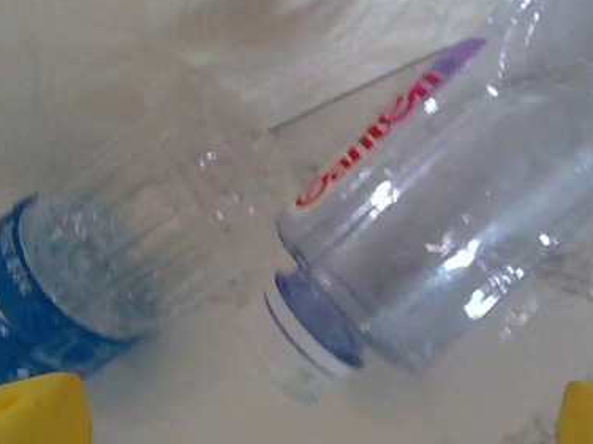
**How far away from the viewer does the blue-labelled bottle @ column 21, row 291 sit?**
Around 19.5 centimeters

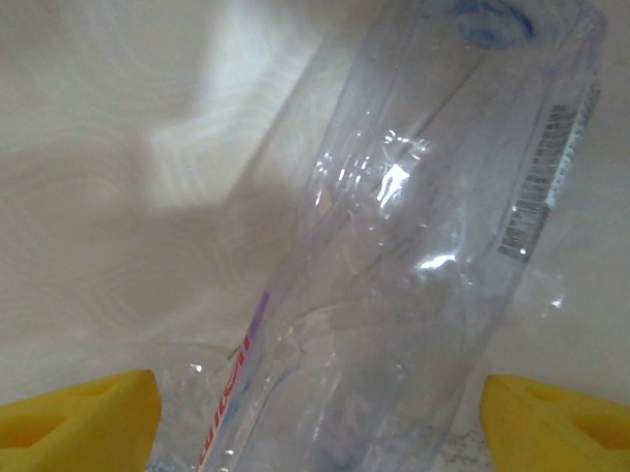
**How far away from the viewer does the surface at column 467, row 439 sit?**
Around 10.7 centimeters

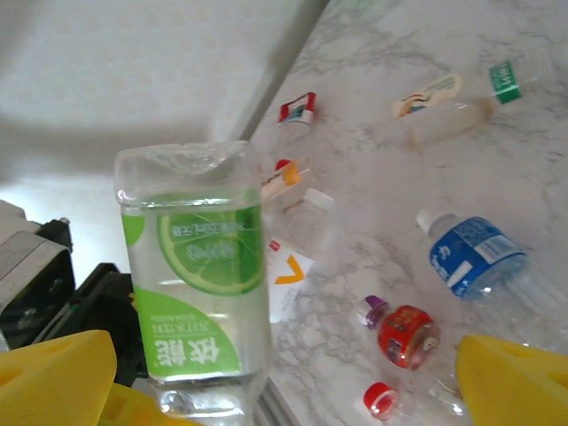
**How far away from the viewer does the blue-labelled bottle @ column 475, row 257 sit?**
Around 27.8 centimeters

